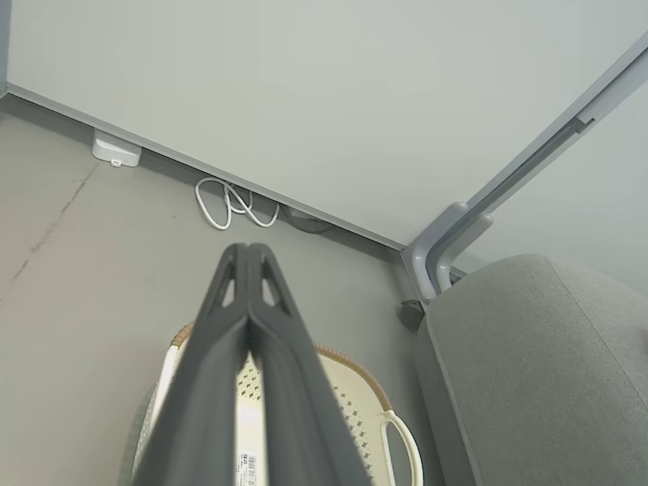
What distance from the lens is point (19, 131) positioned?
64.7 cm

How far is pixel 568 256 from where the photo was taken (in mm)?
1063

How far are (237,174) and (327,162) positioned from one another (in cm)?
18.7

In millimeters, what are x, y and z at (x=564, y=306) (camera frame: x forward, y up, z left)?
(587, -86, -325)

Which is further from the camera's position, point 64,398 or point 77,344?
point 77,344

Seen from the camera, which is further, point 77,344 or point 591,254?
point 591,254

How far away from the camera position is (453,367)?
0.668 metres

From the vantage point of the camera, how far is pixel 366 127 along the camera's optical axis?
2.489 feet

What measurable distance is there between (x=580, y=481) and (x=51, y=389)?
61.1cm

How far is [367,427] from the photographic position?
515 millimetres

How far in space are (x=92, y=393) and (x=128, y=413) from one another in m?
0.052

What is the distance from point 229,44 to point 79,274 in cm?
44.5

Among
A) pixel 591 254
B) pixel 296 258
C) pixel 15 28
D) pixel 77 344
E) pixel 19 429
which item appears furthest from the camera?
pixel 591 254

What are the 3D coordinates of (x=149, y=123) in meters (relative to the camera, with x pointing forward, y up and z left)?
(0.696, 0.230, 0.330)

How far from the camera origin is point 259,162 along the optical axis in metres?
0.785

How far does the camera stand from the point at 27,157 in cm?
62.1

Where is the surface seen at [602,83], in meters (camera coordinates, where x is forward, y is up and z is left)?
(0.752, 0.286, -0.493)

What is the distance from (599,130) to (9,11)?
3.539 feet

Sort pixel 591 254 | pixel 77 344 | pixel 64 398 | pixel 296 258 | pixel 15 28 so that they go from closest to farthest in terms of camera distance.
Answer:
pixel 64 398, pixel 77 344, pixel 15 28, pixel 296 258, pixel 591 254

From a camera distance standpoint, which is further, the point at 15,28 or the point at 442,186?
the point at 442,186

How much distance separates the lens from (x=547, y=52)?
0.699 metres

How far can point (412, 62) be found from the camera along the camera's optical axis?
2.244ft

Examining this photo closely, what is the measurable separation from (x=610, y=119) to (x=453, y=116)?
0.301 meters
